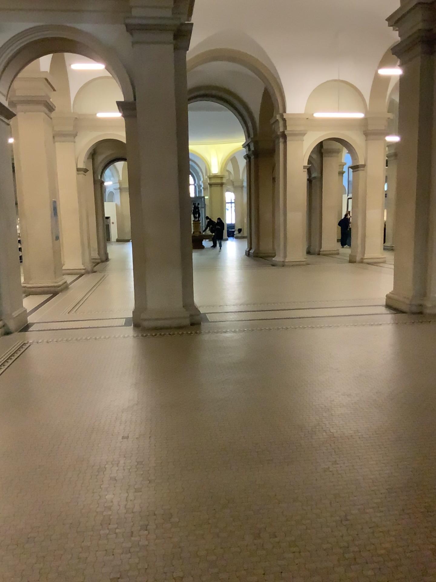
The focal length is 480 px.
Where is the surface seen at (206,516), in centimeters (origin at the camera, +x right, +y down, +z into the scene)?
(-5, 121, 251)

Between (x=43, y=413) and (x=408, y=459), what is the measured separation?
8.97ft

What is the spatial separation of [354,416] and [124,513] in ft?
6.34

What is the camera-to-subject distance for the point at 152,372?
4.77 m

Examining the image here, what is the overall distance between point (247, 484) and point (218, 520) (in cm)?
37

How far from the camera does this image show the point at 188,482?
2836 mm

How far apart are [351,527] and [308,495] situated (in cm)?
32

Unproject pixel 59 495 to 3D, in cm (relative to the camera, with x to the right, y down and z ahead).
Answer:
(-89, 119, 272)

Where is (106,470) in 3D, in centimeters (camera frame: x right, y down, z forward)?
(-68, 115, 298)

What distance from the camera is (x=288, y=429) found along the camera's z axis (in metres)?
3.50

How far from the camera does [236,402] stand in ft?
13.2

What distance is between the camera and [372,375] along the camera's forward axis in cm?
455

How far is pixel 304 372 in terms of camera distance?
15.4 feet

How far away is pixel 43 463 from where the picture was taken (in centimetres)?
309

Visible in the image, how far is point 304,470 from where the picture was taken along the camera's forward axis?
2934mm

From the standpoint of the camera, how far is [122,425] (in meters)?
3.63
